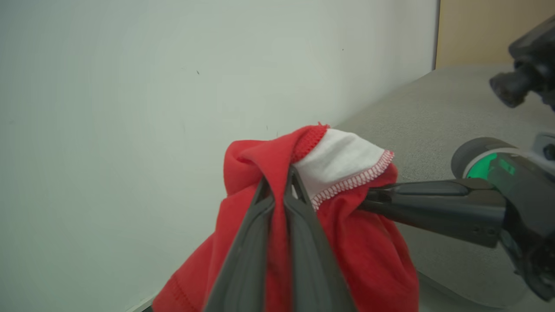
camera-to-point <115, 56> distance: 41.4 cm
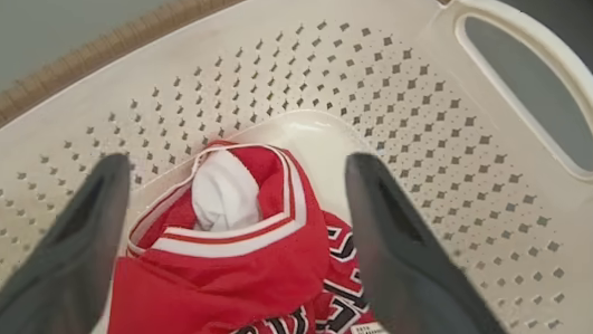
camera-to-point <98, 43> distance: 22.7 cm
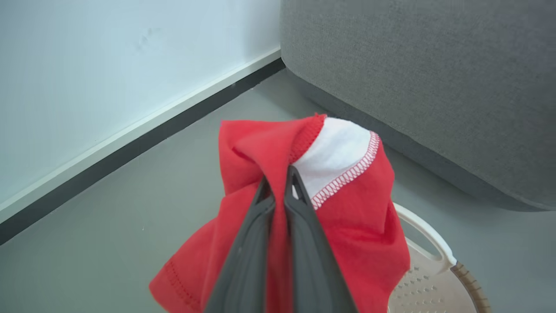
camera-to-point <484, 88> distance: 23.6 cm
